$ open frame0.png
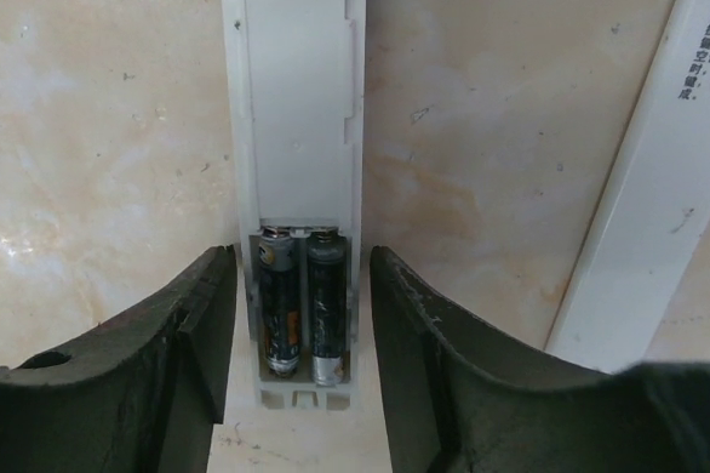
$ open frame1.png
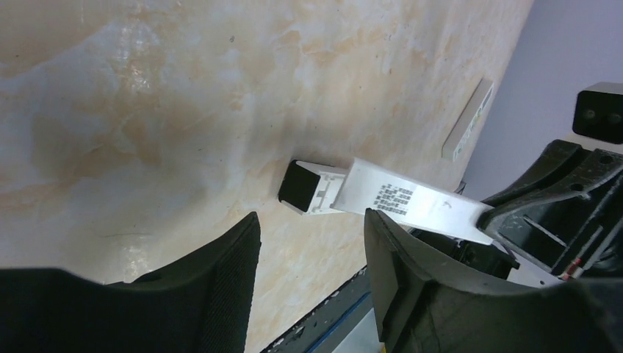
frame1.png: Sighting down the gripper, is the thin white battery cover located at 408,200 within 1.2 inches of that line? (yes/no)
no
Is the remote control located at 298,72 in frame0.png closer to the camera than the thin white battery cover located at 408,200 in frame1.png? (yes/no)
yes
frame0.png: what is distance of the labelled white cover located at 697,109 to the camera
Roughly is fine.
5 inches
